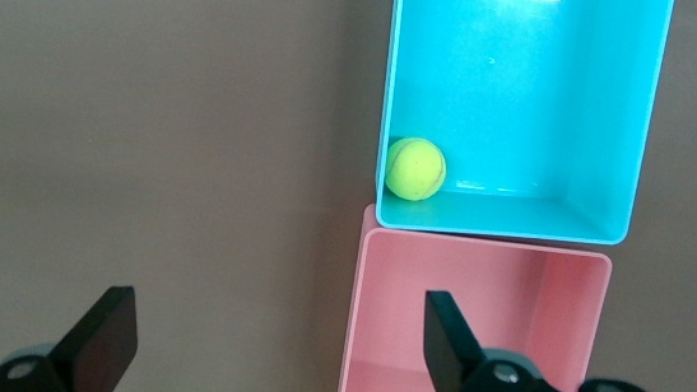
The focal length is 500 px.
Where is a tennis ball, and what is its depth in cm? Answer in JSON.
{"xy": [414, 168], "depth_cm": 50.3}
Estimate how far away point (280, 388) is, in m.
0.61
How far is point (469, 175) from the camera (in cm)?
55.9
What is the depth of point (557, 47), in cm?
53.3
